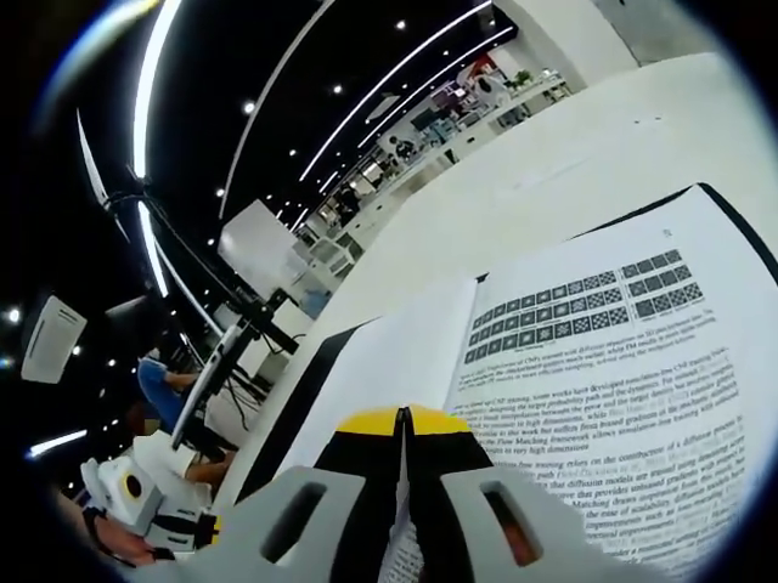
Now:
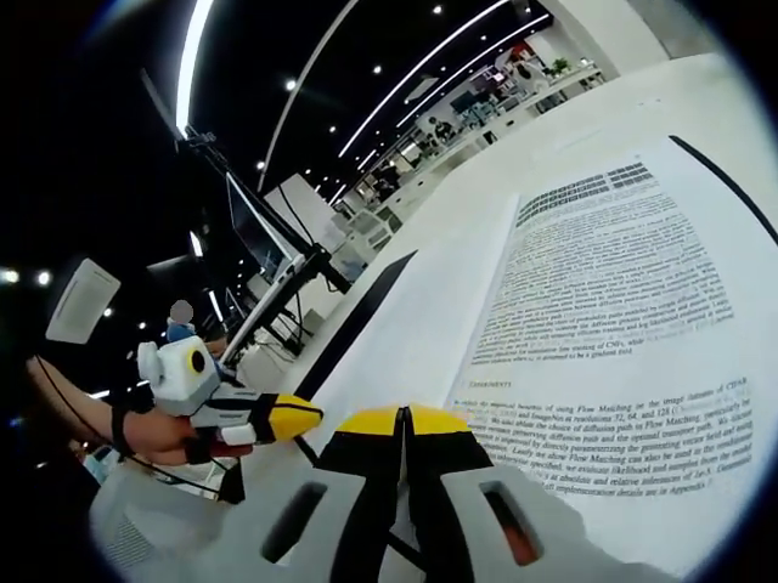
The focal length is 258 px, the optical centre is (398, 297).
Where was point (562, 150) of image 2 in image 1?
[538, 189]
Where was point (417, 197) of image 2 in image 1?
[376, 222]
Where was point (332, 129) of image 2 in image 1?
[292, 152]
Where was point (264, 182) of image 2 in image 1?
[225, 210]
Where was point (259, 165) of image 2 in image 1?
[219, 193]
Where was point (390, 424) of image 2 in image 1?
on the gripper
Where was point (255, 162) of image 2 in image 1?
[215, 189]
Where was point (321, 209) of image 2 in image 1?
[281, 238]
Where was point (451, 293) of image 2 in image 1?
hidden
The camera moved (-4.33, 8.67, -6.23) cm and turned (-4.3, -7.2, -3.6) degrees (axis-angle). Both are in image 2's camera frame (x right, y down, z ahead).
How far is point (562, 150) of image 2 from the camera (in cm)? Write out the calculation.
Match in image 1: (538, 189)
Lens distortion: too large to triangulate
Depth ≈ 26.9 cm
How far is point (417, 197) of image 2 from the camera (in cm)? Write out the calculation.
Match in image 1: (376, 222)
Lens distortion: small
Without the rotation = (376, 222) rotated by (4.3, 7.2, 3.6) degrees = (414, 200)
Shift in x = 414 - 417 = -3 px, too small to triangulate
Depth ≈ 254.0 cm
